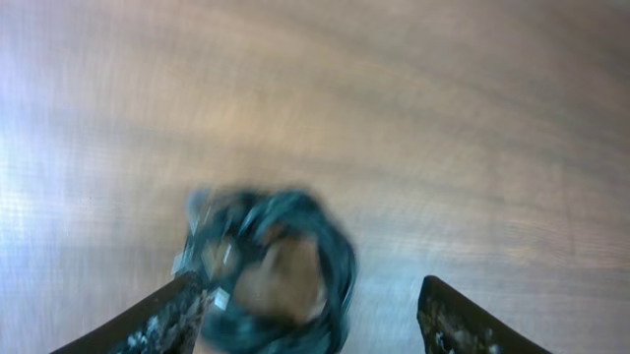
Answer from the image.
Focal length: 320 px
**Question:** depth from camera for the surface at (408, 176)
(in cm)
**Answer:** ~23.4 cm

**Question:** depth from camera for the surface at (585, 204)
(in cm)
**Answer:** ~32.6 cm

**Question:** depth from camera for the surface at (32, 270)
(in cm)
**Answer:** ~13.5 cm

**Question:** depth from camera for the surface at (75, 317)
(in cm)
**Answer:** ~13.7 cm

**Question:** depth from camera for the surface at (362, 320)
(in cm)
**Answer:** ~19.3 cm

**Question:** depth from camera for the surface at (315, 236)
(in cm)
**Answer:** ~16.5 cm

